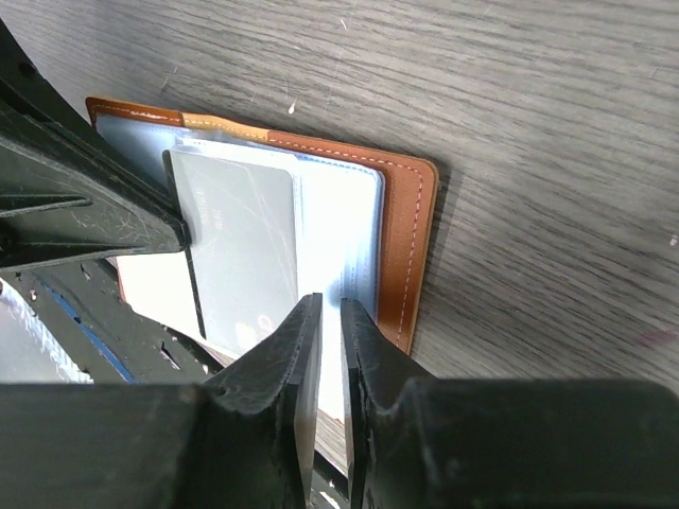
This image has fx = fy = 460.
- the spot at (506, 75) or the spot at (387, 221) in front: the spot at (506, 75)
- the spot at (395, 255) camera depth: 5.4 inches
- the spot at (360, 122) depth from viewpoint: 5.6 inches
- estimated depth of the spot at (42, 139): 5.9 inches
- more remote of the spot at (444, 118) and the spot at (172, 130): the spot at (172, 130)
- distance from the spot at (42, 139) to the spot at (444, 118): 5.1 inches
